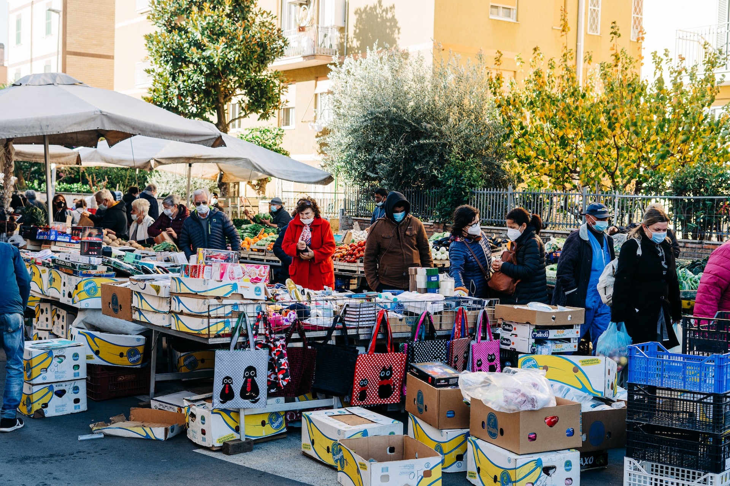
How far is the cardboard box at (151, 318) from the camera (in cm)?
617.6
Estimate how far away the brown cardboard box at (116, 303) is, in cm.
663.7
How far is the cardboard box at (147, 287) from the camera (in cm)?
617.6
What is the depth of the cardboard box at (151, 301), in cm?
616.8
